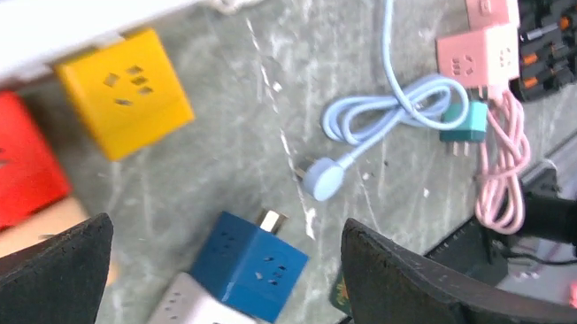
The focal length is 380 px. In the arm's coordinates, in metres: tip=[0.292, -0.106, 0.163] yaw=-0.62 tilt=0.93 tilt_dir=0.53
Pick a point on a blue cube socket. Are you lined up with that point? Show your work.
Blue cube socket: pixel (247, 268)
Going straight down, the gripper lands at: (133, 189)
Offset right in the picture ≈ 0.066 m
Offset up in the picture ≈ -0.054 m
Picture right, in the arm's axes = (cos(yaw), sin(yaw)) = (cos(-0.62), sin(-0.62)) = (0.814, -0.581)
Picture up, in the arm's axes = (-sin(yaw), cos(yaw)) = (0.581, 0.814)
Move = offset right × picture right + offset up × picture up = 0.066 × (0.814, -0.581) + (-0.054) × (0.581, 0.814) = (0.022, -0.082) m
Goal = tip + move = (0.292, -0.106) + (0.022, -0.082) = (0.314, -0.188) m
Distance to move = √(0.022² + (-0.082)²) = 0.085 m
Lined up (within 0.02 m)? 0.085 ≥ 0.02, so no
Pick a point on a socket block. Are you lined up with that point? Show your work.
Socket block: pixel (119, 81)
Going straight down, the gripper lands at: (133, 189)
Offset right in the picture ≈ -0.023 m
Offset up in the picture ≈ 0.066 m
Picture right, in the arm's axes = (cos(yaw), sin(yaw)) = (cos(-0.62), sin(-0.62)) = (0.814, -0.581)
Picture up, in the arm's axes = (-sin(yaw), cos(yaw)) = (0.581, 0.814)
Move = offset right × picture right + offset up × picture up = -0.023 × (0.814, -0.581) + 0.066 × (0.581, 0.814) = (0.020, 0.067) m
Goal = tip + move = (0.292, -0.106) + (0.020, 0.067) = (0.312, -0.039) m
Distance to move = √(0.020² + 0.067²) = 0.070 m
Lined up (within 0.02 m)? 0.070 ≥ 0.02, so no
